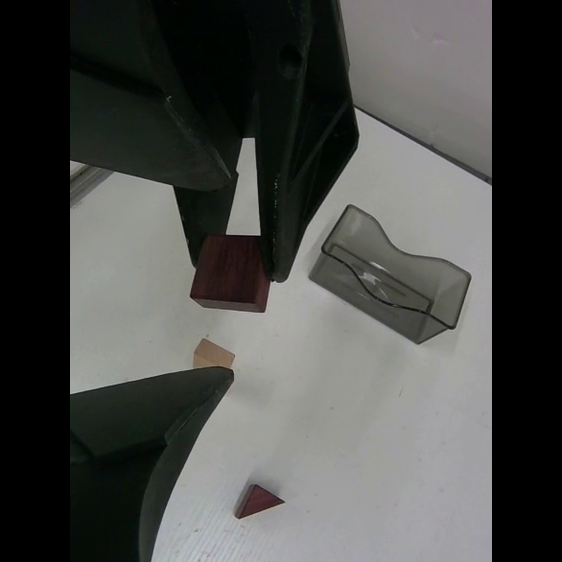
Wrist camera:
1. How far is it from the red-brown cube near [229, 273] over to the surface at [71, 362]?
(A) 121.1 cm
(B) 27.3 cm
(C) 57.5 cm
(B) 27.3 cm
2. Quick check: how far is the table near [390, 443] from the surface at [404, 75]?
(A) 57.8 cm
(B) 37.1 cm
(A) 57.8 cm
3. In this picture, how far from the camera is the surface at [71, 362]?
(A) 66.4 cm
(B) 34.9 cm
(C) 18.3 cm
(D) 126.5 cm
(B) 34.9 cm
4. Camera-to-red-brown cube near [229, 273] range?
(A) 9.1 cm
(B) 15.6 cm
(B) 15.6 cm
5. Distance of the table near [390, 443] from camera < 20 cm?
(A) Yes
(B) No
(B) No
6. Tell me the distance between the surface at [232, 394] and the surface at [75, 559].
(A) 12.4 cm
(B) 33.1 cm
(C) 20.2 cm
(B) 33.1 cm
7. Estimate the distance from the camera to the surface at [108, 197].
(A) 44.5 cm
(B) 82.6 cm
(A) 44.5 cm
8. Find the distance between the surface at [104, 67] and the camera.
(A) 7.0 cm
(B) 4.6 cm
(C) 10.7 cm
(A) 7.0 cm
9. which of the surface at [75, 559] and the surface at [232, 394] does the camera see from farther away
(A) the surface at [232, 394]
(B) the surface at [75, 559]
(A) the surface at [232, 394]
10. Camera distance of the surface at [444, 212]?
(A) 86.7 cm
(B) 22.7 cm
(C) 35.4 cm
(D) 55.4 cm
(D) 55.4 cm
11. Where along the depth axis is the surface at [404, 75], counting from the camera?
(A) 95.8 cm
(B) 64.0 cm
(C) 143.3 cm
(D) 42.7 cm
(B) 64.0 cm
